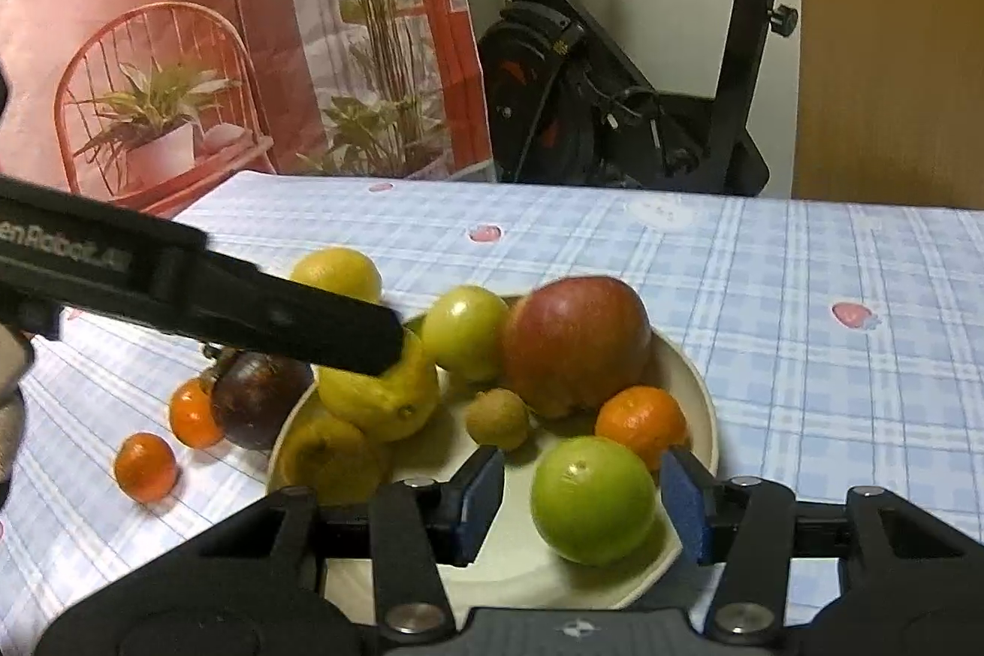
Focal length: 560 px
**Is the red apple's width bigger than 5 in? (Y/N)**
N

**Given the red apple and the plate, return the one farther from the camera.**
The farther one is the red apple.

